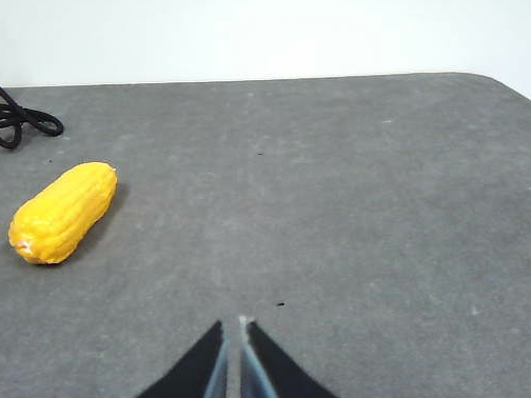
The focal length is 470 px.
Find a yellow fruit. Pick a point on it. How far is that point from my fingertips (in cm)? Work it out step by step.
Where the fingertips would meet: pixel (238, 331), depth ~ 13.4 cm
Yellow fruit: pixel (54, 220), depth ~ 33.3 cm
Ahead = object depth - fingertip depth = 33.3 - 13.4 = 19.9 cm
Right of the fingertips ~ -12.9 cm
Down from the fingertips ~ -3.9 cm
Straight-line distance = sqrt(ahead**2 + right**2 + down**2) = sqrt(19.9**2 + (-12.9)**2 + (-3.9)**2) = 24.0 cm
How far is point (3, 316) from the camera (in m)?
0.305
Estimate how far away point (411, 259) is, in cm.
34.6
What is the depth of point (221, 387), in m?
0.108
